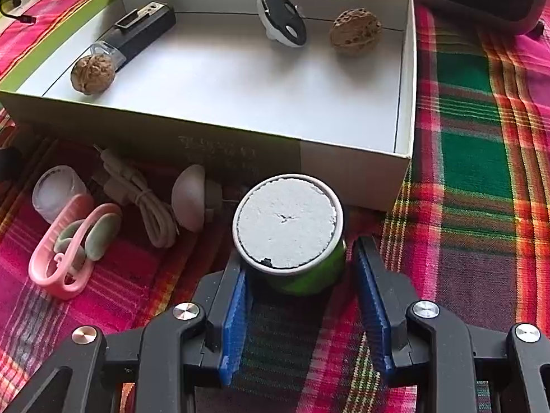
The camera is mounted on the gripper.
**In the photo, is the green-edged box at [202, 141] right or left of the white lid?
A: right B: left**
B

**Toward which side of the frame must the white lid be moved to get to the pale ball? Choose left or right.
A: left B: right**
A

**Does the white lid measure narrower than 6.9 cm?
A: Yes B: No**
A

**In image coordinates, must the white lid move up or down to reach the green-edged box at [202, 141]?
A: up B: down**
A

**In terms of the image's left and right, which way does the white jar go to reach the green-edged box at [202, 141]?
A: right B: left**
A

